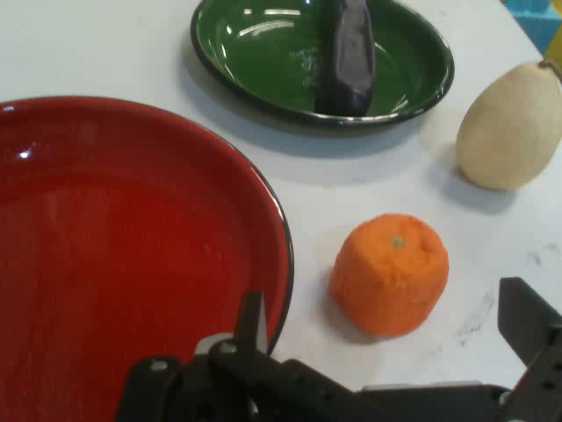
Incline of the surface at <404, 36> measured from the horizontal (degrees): 46
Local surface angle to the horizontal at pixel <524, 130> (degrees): 67
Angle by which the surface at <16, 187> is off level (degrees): 13
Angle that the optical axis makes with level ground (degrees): 48
